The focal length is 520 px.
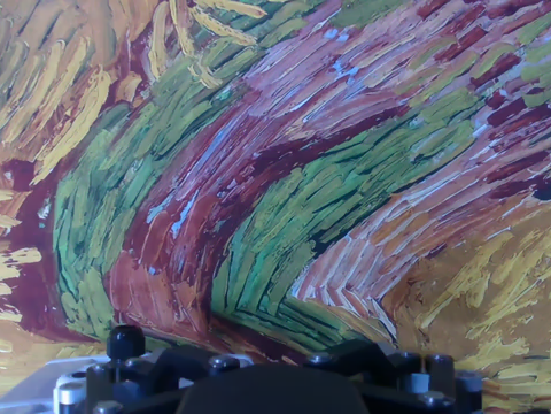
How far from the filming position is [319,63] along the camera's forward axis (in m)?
0.424

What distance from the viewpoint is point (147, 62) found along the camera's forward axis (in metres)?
0.423

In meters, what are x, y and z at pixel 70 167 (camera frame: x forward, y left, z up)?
(0.423, 0.166, 0.032)

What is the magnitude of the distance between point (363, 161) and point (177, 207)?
0.157 m

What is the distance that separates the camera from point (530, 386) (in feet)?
1.386

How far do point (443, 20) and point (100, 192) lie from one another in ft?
1.028

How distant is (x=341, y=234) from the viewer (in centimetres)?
42.4

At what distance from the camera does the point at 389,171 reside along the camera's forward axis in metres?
0.424

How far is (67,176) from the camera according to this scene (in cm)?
42.3

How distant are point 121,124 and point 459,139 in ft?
0.909

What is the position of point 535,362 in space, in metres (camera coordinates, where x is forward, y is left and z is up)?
(0.423, -0.212, -0.126)

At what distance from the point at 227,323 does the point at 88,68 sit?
0.773 ft

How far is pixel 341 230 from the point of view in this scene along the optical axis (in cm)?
42.4

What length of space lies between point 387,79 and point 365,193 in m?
0.095

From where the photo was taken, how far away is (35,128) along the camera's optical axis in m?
0.422

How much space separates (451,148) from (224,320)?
233 millimetres

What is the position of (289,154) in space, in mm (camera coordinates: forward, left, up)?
(425, -12, 43)

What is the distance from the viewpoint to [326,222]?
1.392 feet
